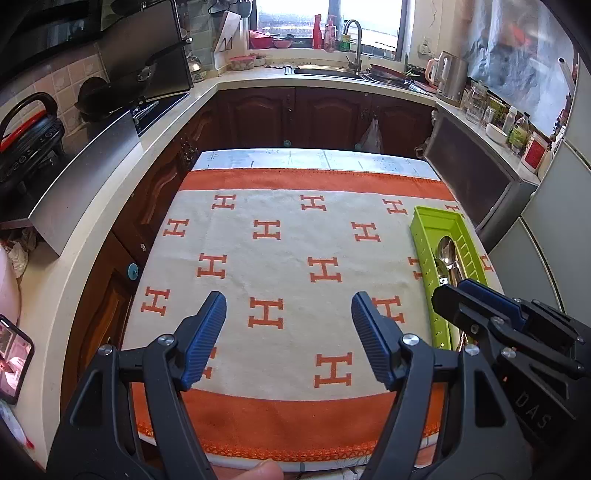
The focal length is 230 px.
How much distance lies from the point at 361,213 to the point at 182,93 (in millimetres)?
820

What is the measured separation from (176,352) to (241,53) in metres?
1.514

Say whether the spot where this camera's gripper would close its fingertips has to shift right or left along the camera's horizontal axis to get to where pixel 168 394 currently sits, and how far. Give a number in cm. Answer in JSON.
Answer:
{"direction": "left", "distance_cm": 3.7}

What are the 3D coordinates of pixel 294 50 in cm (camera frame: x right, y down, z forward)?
(3.2, -116.3, 110.9)

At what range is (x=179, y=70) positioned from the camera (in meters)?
0.664

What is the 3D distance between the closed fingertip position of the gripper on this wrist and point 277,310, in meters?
0.182

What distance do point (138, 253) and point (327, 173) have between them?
46.4 cm

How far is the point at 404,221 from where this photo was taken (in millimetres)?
410

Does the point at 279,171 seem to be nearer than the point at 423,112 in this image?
Yes

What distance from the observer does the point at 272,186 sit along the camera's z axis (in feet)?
1.529

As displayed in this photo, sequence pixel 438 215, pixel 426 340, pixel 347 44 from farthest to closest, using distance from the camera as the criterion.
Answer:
pixel 347 44
pixel 438 215
pixel 426 340

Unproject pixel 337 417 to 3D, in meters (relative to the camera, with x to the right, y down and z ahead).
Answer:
(0.057, 0.222, 0.200)

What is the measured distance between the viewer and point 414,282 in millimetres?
323

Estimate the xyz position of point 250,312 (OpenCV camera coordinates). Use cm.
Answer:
(-5.3, 10.9, 29.4)

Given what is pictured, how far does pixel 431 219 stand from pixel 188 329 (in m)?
0.448

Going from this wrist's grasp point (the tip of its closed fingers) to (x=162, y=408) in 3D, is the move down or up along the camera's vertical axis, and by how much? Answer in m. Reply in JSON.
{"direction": "down", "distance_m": 0.016}

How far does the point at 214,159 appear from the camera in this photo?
549 mm

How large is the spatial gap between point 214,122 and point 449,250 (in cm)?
99.0

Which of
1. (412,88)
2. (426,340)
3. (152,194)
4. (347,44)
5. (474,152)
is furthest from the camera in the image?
(347,44)

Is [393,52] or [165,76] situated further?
[393,52]

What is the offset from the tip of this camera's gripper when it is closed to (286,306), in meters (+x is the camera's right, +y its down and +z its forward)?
(-0.004, 0.067, 0.171)

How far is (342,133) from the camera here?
1.033 meters

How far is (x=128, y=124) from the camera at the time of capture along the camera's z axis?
1.251 ft

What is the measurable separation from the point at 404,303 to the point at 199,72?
1214mm

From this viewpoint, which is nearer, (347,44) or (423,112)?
(423,112)

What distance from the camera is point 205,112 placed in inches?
30.43

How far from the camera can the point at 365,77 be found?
100.4 cm
